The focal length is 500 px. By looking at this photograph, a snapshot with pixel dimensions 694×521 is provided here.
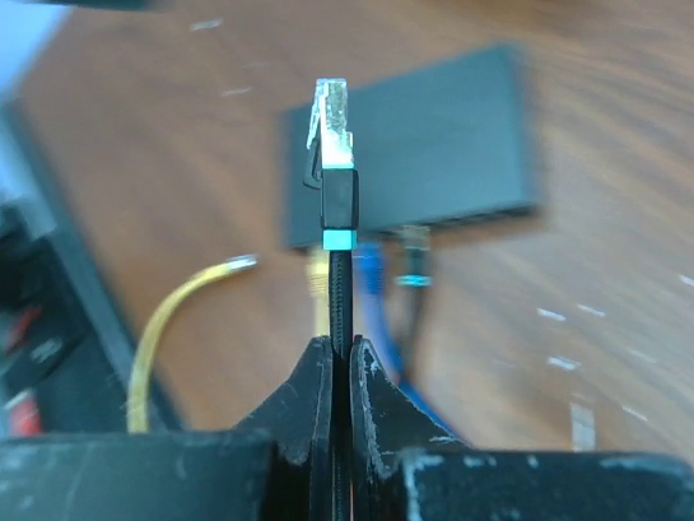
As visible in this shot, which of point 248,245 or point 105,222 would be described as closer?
point 248,245

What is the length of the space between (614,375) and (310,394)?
0.677 ft

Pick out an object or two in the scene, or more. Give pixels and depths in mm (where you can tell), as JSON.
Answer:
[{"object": "switch", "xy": [438, 131], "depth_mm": 294}, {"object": "plug", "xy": [332, 131], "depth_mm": 126}, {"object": "black cable", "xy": [338, 296]}]

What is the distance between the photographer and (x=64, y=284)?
0.46 metres

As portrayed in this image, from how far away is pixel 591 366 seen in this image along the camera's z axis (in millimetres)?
250

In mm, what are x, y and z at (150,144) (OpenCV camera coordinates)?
(-177, -104, 455)

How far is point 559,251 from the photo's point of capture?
27.1 centimetres

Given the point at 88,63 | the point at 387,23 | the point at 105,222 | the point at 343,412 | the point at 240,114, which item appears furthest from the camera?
the point at 88,63

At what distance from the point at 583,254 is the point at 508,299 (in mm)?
46

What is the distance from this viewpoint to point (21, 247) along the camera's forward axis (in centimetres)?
48.9

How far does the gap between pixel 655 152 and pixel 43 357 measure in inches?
19.42

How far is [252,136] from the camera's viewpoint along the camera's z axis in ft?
1.30

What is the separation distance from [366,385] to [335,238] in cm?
4.1

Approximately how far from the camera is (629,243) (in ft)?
0.84

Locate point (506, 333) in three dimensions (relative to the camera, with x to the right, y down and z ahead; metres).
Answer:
(0.088, 0.040, 0.274)

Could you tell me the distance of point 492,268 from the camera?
0.938 feet

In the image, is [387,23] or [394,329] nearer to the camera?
[394,329]

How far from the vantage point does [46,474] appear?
0.104ft
